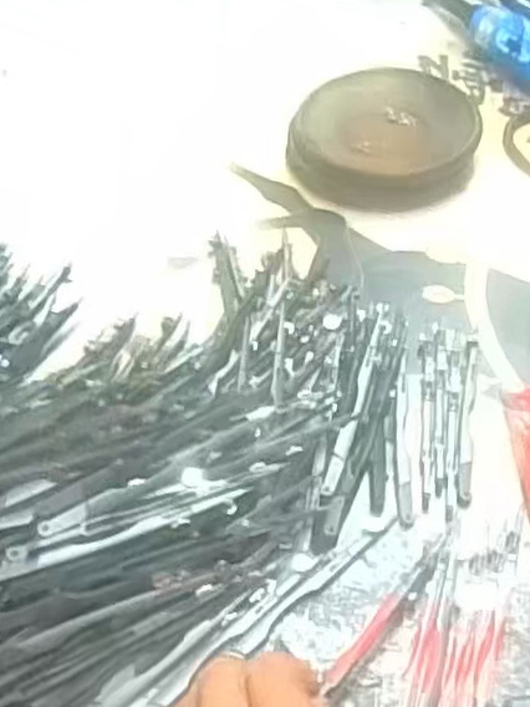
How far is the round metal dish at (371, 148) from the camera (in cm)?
54.1
